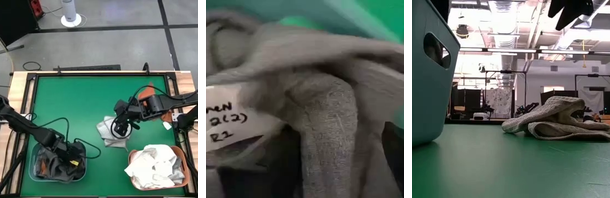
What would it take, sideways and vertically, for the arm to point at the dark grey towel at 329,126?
It needs 0.008 metres left and 0.013 metres up.
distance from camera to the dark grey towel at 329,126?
I'd estimate 0.088 metres.
